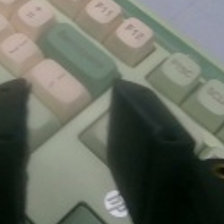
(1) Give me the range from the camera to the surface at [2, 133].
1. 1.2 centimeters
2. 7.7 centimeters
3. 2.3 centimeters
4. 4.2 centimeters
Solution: 2. 7.7 centimeters
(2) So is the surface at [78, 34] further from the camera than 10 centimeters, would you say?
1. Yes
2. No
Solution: 1. Yes
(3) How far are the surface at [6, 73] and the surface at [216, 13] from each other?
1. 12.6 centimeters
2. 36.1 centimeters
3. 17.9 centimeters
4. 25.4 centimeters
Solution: 3. 17.9 centimeters
